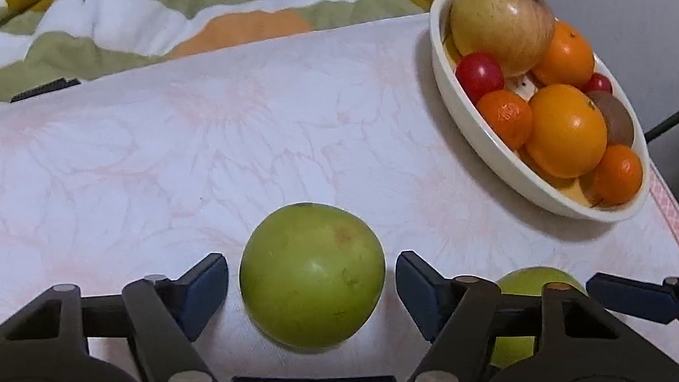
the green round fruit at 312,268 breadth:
5 cm
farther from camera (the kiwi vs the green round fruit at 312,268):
The kiwi
